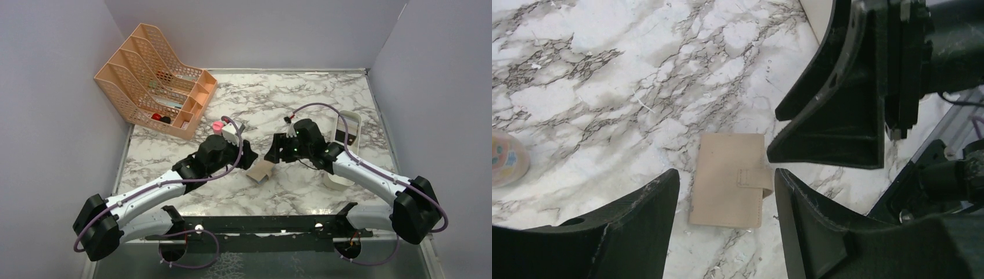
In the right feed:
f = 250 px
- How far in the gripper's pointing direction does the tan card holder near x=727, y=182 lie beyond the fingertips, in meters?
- Around 0.064 meters to go.
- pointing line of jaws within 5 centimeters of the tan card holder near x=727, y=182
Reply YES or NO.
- NO
